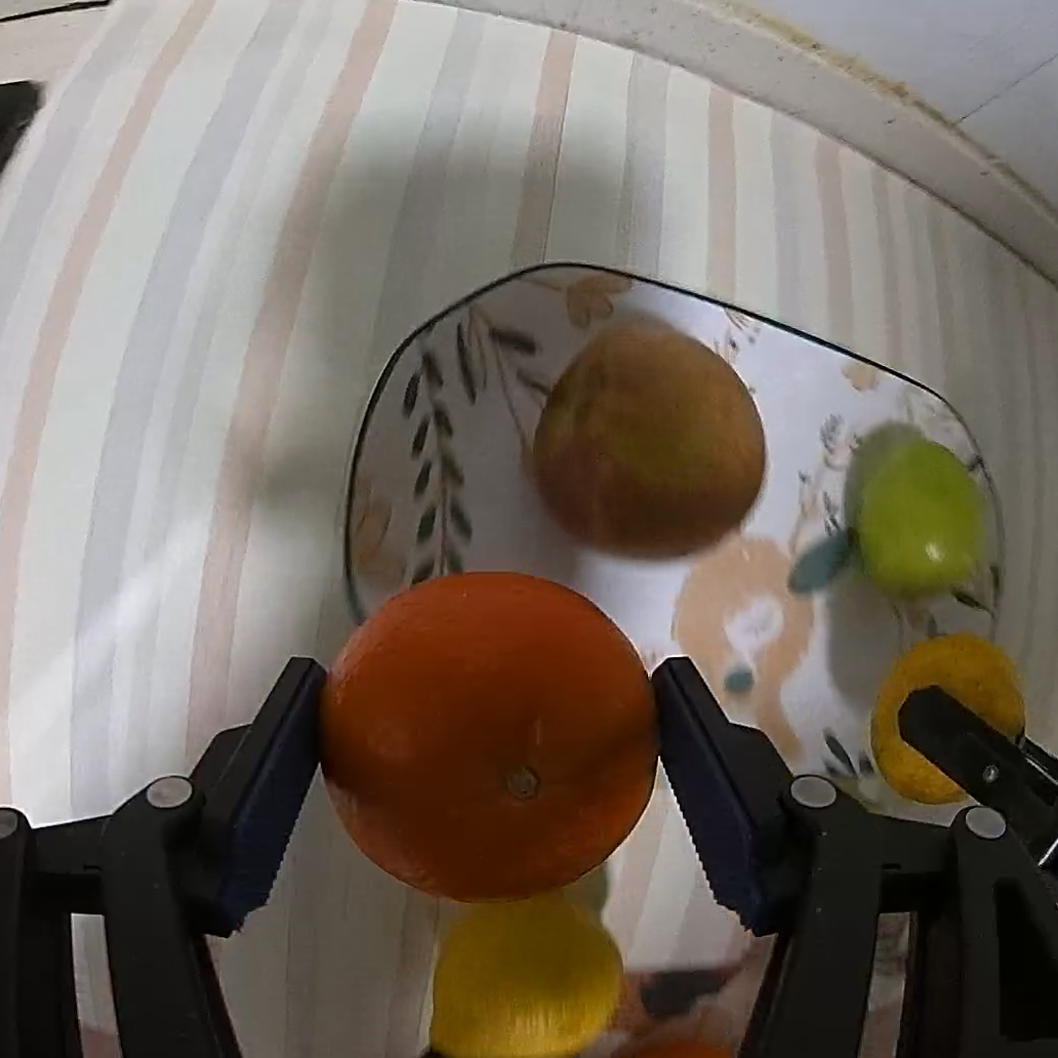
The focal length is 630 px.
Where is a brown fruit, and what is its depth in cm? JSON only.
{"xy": [649, 441], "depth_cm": 14.7}
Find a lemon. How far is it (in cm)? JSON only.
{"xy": [530, 978], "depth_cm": 14.5}
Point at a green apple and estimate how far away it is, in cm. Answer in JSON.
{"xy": [918, 524], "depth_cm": 18.3}
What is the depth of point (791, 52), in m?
0.21
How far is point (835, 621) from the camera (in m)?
0.22
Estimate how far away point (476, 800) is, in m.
0.09
